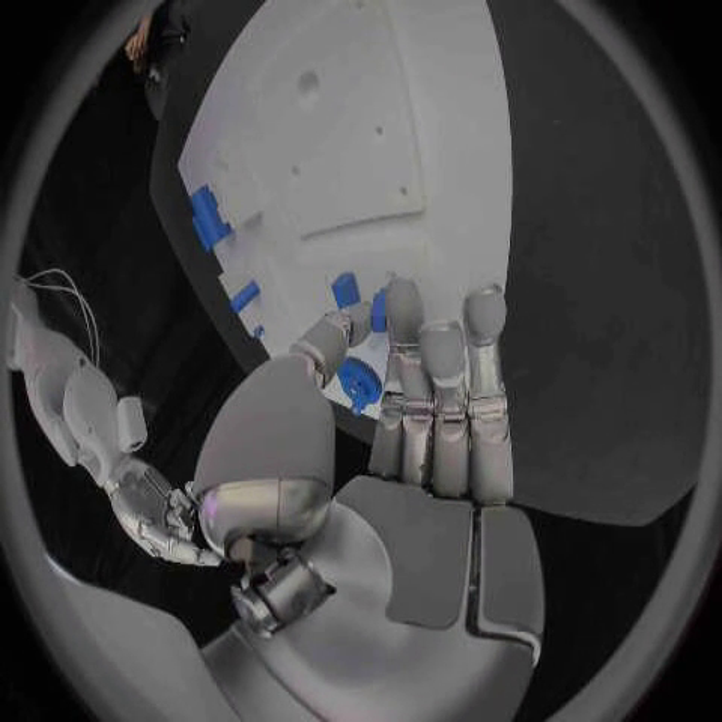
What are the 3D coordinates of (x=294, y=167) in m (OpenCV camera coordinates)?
(-0.053, -0.116, 0.122)

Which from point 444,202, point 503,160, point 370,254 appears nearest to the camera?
point 503,160

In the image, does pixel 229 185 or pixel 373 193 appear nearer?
pixel 373 193

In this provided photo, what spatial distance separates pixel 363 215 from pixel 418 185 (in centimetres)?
4.1

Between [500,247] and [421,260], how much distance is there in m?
0.05

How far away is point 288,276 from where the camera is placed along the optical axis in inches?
7.86

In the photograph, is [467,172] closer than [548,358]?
Yes

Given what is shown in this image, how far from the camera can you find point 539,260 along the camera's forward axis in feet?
0.30

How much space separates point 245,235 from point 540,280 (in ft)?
0.92

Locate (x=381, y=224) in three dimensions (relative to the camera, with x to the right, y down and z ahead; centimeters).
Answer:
(1.1, -7.3, 12.5)

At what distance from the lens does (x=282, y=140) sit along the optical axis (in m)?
0.11

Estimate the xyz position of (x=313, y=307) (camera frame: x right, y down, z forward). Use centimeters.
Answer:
(-5.4, -4.5, 21.0)

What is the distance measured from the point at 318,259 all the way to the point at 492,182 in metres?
0.14

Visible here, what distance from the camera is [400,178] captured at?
0.10m

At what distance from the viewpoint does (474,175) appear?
0.08 m

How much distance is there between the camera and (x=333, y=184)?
119 millimetres

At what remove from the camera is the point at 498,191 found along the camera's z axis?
8.1 cm

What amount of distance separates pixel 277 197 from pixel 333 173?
2.53 inches

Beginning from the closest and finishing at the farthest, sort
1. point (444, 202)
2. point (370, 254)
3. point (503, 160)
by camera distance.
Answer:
1. point (503, 160)
2. point (444, 202)
3. point (370, 254)

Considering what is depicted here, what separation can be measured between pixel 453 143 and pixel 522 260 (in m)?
0.07

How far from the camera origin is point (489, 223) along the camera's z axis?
94 mm

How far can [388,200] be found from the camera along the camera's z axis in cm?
11.0

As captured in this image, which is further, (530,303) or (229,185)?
(229,185)
